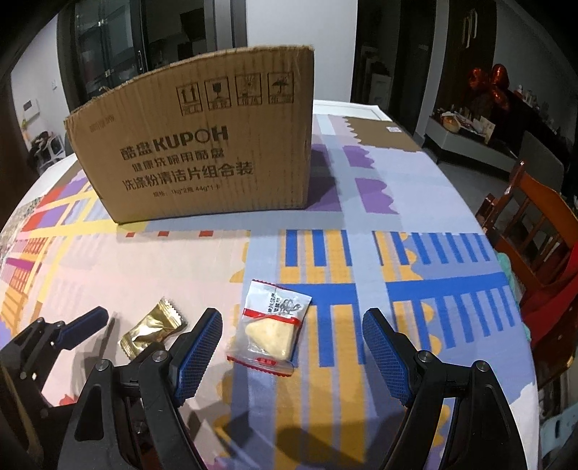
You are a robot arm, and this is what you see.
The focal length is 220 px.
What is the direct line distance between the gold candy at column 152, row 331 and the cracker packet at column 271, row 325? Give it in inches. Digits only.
3.5
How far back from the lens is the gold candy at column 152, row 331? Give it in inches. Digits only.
5.1
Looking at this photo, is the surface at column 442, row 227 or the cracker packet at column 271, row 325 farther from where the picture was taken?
surface at column 442, row 227
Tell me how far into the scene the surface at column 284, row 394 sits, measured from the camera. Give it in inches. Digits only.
4.6
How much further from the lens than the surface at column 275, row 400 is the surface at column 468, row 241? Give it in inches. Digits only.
3.0
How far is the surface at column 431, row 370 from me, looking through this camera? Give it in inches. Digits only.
2.4
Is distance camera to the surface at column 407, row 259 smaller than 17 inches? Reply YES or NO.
YES
